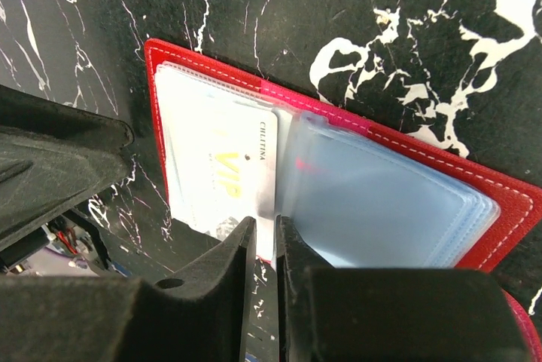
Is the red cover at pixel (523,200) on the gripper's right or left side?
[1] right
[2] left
[1] right
